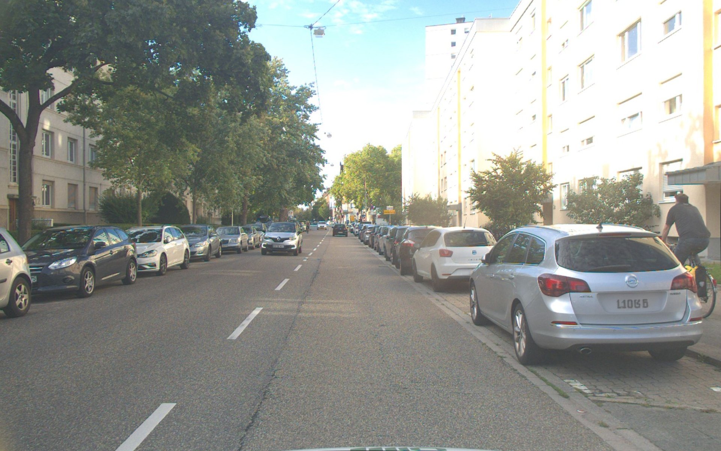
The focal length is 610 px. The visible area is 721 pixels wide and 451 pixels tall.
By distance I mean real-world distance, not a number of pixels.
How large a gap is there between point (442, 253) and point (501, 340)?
5.86 metres

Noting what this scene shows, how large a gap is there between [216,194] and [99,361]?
142 ft

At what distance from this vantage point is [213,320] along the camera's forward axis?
9.49 metres

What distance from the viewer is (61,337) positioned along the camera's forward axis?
7779 mm

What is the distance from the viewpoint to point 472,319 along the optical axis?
10000mm

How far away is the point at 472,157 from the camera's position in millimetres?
47977

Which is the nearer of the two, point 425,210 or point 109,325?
point 109,325

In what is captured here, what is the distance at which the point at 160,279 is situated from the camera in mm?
16405

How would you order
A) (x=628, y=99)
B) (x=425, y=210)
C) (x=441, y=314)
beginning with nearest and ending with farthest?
(x=441, y=314), (x=628, y=99), (x=425, y=210)

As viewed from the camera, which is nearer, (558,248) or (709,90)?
(558,248)

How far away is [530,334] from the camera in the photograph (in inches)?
257

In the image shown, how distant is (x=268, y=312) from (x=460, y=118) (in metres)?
48.3

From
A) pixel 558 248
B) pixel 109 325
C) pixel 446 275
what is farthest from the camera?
pixel 446 275

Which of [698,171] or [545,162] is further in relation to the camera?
[545,162]

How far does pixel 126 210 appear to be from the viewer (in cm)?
4031

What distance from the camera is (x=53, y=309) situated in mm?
10683

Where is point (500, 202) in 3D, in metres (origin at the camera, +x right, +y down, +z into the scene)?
(6.92, -0.97, 31.40)

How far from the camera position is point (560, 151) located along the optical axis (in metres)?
33.8

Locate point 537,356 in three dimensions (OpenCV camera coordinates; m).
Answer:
(1.83, 1.37, 6.51)

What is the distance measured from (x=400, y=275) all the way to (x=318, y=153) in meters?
51.6

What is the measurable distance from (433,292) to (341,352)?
22.3 feet

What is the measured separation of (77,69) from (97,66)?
45cm

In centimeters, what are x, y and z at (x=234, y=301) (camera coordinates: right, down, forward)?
(-257, 148, 1181)
